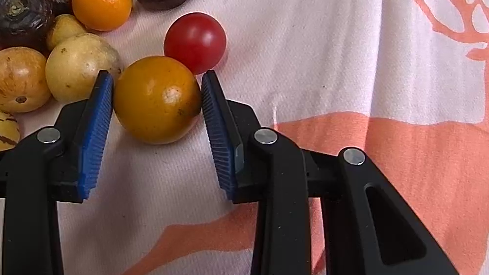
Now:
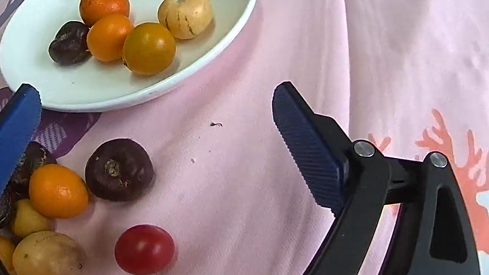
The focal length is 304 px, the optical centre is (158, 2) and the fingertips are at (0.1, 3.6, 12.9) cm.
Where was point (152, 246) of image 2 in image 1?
[202, 33]
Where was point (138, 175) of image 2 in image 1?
out of view
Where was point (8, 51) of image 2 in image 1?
out of view
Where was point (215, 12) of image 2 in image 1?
out of view
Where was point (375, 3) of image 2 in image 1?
out of view
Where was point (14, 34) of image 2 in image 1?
out of view
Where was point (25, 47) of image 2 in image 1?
out of view
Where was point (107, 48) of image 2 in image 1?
out of view
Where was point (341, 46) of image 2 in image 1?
out of view
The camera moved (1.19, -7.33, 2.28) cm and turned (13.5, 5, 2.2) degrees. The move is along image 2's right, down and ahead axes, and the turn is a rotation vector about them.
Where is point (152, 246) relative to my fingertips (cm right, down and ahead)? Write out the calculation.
In image 1: (202, 33)
Lens distortion: too large to triangulate
Depth by eye: about 10.8 cm
Right of the camera: about -0.3 cm
Down from the camera: about 11.4 cm
Offset = (right, down, depth) - fingertips = (-0.3, 11.4, 10.8) - (0.1, 3.6, 12.9) = (-0.4, 7.8, -2.1) cm
Would the fingertips close on that exact spot? no
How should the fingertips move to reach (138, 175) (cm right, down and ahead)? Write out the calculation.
In image 1: out of view, so can't triangulate
Depth by eye: about 15.0 cm
Right of the camera: about -1.1 cm
Down from the camera: about 9.7 cm
Offset = (right, down, depth) - fingertips = (-1.1, 9.7, 15.0) - (0.1, 3.6, 12.9) = (-1.2, 6.1, 2.1) cm
Would the fingertips close on that exact spot? no
